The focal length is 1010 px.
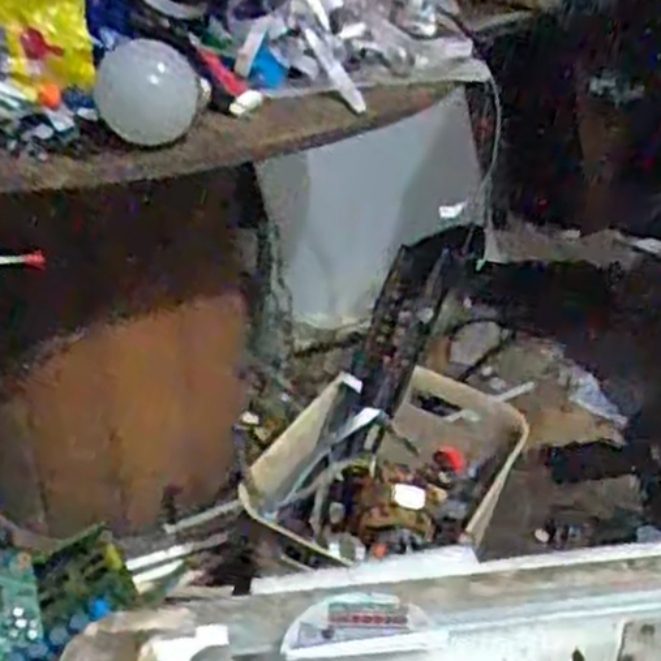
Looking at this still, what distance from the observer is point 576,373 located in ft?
4.396

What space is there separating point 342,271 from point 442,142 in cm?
33.3

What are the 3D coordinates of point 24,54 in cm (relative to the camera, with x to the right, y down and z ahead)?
(-20.9, -18.8, 73.3)

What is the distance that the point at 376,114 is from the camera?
76.8 centimetres

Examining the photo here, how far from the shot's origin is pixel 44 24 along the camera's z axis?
0.745 meters

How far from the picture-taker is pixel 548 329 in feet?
4.727

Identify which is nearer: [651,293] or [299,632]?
[299,632]

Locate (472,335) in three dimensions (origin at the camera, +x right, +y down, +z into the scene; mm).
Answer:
(206, 7, 1455)

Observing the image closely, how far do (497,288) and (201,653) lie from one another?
0.976 m

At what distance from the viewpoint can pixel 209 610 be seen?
55.0cm

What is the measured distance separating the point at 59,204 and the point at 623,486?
0.754 metres

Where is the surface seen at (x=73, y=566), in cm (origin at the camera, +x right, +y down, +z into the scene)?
(-23.2, 21.4, 92.1)

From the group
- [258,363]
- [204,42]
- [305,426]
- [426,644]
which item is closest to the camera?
[426,644]

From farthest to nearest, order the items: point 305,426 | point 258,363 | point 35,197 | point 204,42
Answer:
point 258,363 → point 305,426 → point 204,42 → point 35,197

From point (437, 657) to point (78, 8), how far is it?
509 mm

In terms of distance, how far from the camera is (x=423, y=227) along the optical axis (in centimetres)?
139.5

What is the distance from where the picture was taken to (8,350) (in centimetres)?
79.8

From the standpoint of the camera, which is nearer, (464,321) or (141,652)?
(141,652)

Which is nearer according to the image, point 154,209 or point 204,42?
point 154,209

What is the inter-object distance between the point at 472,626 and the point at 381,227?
93.3 cm

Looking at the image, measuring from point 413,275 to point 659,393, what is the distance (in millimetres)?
381

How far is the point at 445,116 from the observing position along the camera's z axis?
1.198 m

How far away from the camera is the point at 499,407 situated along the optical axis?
104.1cm
